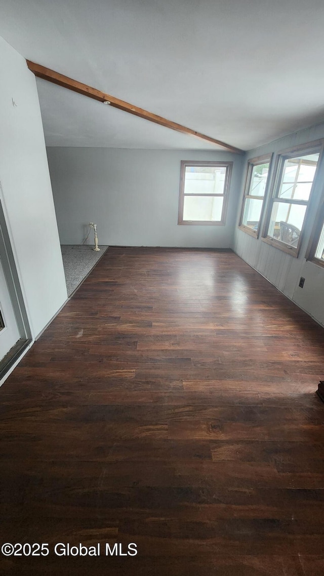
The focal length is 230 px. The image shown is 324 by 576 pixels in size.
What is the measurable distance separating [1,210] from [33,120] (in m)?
0.99

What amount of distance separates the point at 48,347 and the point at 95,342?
1.41ft

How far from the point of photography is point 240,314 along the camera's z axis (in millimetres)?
2869

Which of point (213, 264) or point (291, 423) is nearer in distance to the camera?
point (291, 423)

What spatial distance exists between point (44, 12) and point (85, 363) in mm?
2368

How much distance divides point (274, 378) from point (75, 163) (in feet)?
18.6

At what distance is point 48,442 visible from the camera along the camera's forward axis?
138cm

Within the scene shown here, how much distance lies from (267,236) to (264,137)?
1.56 metres

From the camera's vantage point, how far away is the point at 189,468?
1.28 meters

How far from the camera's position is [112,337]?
7.78 feet

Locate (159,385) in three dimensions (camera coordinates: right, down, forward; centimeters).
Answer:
(-2, 76, 180)

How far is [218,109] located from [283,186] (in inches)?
65.6

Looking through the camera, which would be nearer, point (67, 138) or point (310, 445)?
point (310, 445)

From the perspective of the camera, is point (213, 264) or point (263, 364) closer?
point (263, 364)

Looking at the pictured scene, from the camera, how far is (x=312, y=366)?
2031 mm

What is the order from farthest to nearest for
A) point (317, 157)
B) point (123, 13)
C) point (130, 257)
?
1. point (130, 257)
2. point (317, 157)
3. point (123, 13)

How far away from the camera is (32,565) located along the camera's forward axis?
37.1 inches

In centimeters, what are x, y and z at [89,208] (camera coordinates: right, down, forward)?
(-175, -190, 558)

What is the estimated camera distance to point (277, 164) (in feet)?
12.2

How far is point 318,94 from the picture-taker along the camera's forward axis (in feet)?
6.66

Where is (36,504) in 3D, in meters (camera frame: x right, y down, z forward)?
(-0.60, 1.04, 1.12)

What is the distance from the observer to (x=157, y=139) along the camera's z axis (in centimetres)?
433

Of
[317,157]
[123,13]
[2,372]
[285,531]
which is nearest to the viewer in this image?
[285,531]
